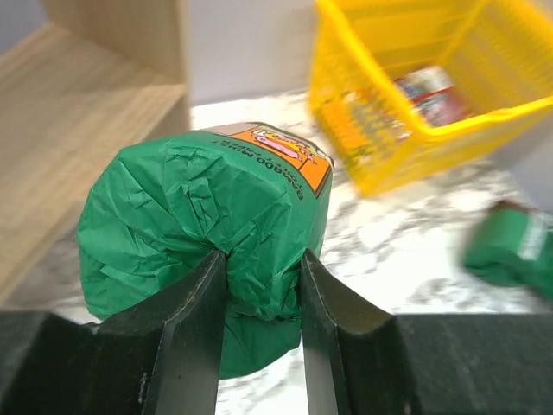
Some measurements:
In this image, the depth of the spot at 301,348 is roughly 20.2 inches.
Looking through the camera, the spot at 411,387 is about 1.2 inches away.
The spot at 190,350 lies at a distance from the spot at 301,348 of about 18.5 inches.
The z-distance from the camera to the spot at 190,350 is 3.2 inches.
The 3D distance between the spot at 60,141 and the spot at 411,387 comes to 16.5 inches.
The spot at 373,16 lies at roughly 24.5 inches from the camera.
